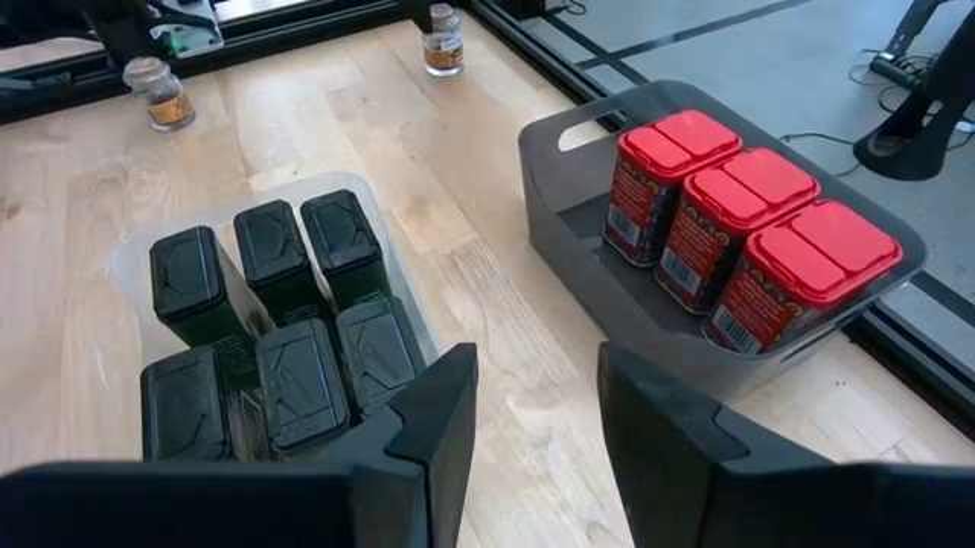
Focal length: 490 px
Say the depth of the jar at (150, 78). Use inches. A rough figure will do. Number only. 17
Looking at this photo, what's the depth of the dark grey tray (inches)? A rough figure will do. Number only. 10
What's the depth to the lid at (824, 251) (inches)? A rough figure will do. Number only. 9
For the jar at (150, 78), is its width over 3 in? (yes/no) no
